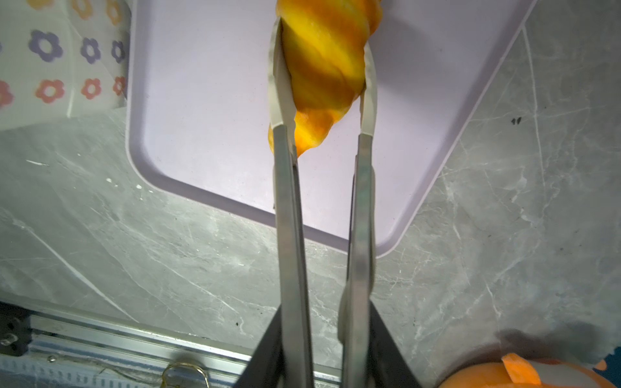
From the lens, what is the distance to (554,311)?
291 mm

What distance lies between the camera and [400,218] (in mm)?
232

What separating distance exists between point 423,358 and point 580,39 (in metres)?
0.383

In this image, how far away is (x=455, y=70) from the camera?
0.186 metres

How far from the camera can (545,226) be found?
245mm

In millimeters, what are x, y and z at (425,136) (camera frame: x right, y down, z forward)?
(94, -44, 204)

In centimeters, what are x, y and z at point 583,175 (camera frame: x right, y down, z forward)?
(26.8, -1.1, 22.6)

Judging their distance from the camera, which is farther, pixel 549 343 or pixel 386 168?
pixel 549 343

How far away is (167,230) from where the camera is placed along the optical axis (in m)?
0.233

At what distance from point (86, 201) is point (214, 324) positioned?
7.57 inches

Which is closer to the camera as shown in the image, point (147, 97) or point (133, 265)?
point (147, 97)

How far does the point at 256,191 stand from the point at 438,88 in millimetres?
188

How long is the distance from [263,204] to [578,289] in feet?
1.334

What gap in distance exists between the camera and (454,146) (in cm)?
19.6

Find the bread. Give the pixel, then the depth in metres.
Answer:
(319,84), 0.121 metres

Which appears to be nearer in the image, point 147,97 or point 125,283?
point 147,97

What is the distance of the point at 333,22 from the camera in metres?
0.111

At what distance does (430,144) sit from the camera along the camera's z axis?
0.678 feet
